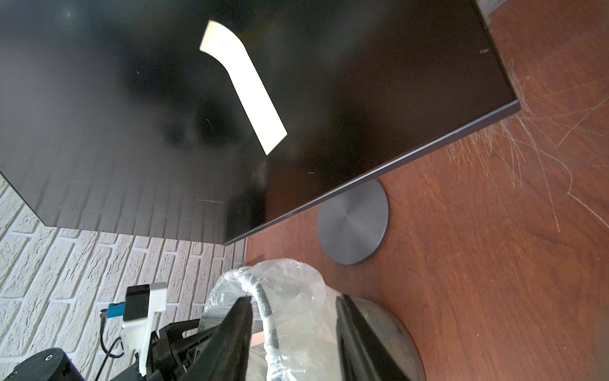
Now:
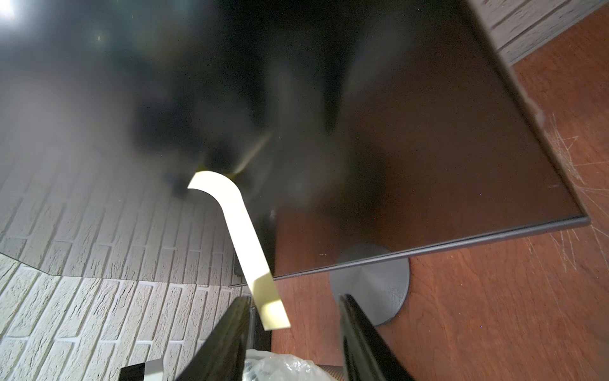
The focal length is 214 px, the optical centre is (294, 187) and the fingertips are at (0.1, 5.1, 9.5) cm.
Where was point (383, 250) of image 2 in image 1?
[359, 175]
